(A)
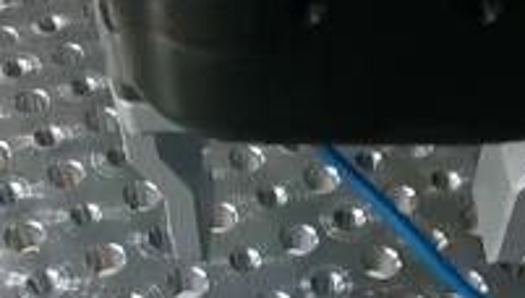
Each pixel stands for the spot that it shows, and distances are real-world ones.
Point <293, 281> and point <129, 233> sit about 0.041 m from each other.
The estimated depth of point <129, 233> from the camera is 0.187 m.
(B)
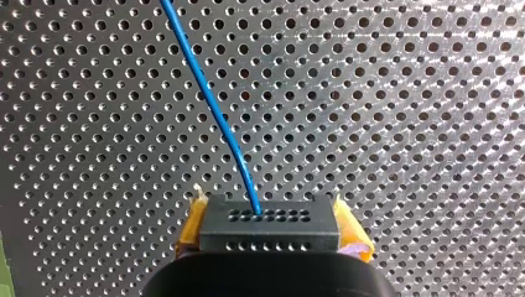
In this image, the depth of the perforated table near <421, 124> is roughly 0.340 m.
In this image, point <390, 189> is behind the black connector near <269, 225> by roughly 0.257 m.
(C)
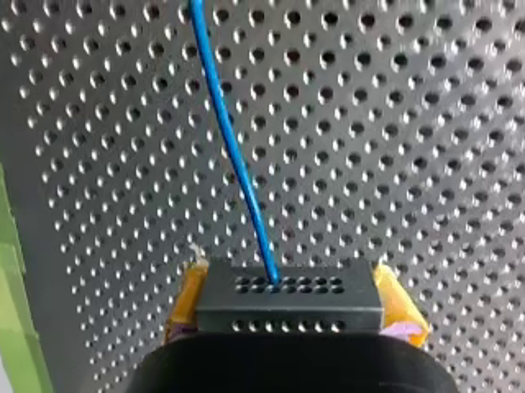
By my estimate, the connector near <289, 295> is 0.108 m from the camera.
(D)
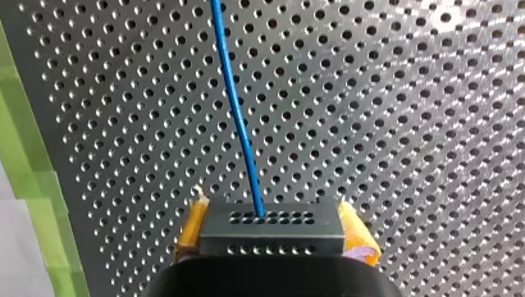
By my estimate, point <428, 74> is 0.331 m from the camera.
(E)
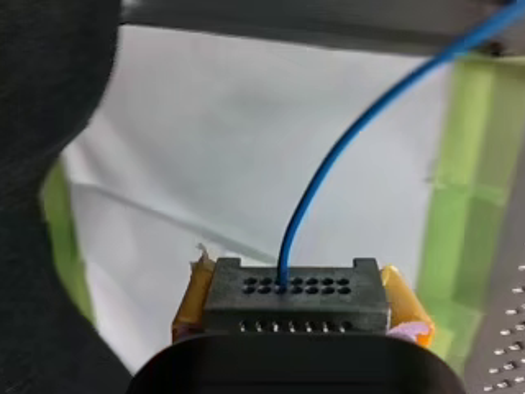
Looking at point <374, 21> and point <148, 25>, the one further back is point <148, 25>.
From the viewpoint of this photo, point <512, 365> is 0.381 m away.
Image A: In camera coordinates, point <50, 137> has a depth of 0.208 m.
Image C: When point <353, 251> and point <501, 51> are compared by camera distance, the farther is point <353, 251>.
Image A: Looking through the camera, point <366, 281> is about 0.180 m away.
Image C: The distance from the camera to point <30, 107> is 0.329 m.
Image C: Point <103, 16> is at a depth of 0.292 m.
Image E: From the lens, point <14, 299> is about 0.556 m away.
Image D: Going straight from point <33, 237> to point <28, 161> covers 0.084 m.
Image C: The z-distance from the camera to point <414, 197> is 0.316 m.
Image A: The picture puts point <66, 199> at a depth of 0.193 m.
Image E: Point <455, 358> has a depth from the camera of 0.399 m.
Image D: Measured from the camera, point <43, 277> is 0.418 m away.
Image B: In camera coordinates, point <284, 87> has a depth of 0.331 m.
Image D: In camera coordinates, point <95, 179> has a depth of 0.380 m.
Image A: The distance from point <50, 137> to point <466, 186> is 0.107 m.
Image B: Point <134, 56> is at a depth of 0.325 m.
